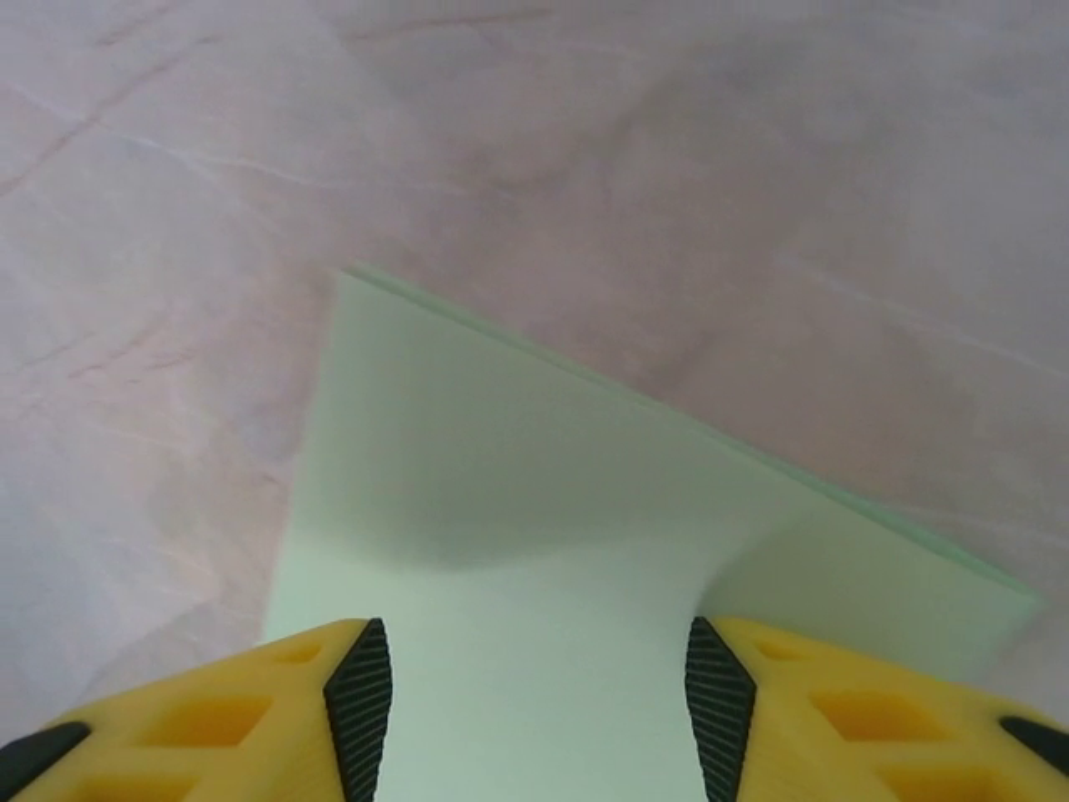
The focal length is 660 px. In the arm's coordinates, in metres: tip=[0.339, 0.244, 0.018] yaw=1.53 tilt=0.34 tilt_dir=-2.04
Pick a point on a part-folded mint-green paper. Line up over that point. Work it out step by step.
Part-folded mint-green paper: pixel (537, 525)
Where the gripper would land: (553, 616)
Gap right in the picture ≈ -0.003 m
Gap up in the picture ≈ 0.015 m
Picture right, in the arm's axes = (cos(yaw), sin(yaw)) = (cos(1.53), sin(1.53)) = (0.041, 0.999)
Picture up, in the arm's axes = (-sin(yaw), cos(yaw)) = (-0.999, 0.041)
Move = gap right × picture right + gap up × picture up = -0.003 × (0.041, 0.999) + 0.015 × (-0.999, 0.041) = (-0.015, -0.002) m
Target = tip + move = (0.339, 0.244) + (-0.015, -0.002) = (0.324, 0.242) m
Length of the move = √((-0.015)² + (-0.002)²) = 0.015 m
Lined up before moving (within 0.02 m)? 0.015 < 0.02, so yes
